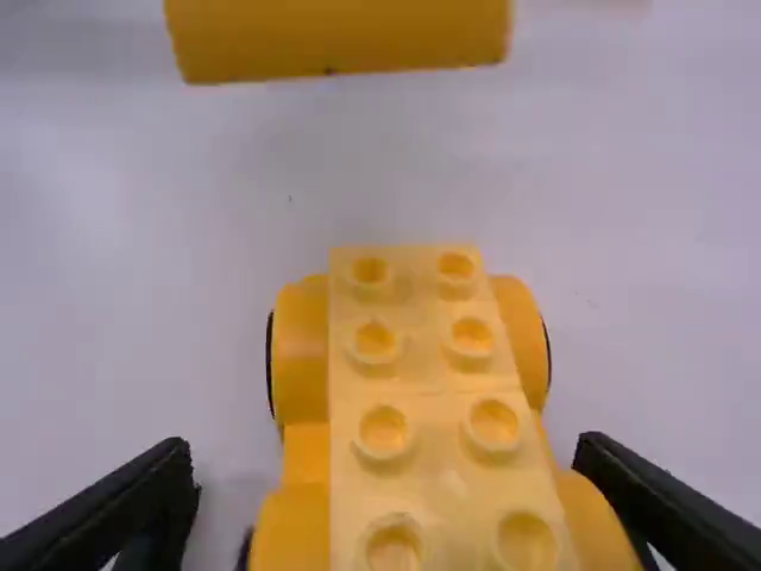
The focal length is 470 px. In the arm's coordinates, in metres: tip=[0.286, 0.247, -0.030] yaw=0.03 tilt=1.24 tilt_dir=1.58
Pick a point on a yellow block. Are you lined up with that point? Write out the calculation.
Yellow block: at (442, 484)
Spot straight below the gripper: (385, 461)
Offset right in the image ≈ 0.008 m
Offset up in the image ≈ -0.015 m
Image right, in the arm's axes = (cos(yaw), sin(yaw)) = (cos(0.03), sin(0.03)) = (1.000, 0.030)
Image up, in the arm's axes = (-sin(yaw), cos(yaw)) = (-0.030, 1.000)
Move = offset right × image right + offset up × image up = 0.008 × (1.000, 0.030) + (-0.015) × (-0.030, 1.000) = (0.008, -0.015) m
Goal = tip + move = (0.286, 0.247) + (0.008, -0.015) = (0.294, 0.232) m
Length of the move = √(0.008² + (-0.015)²) = 0.017 m
Lined up (within 0.02 m)? 0.017 < 0.02, so yes
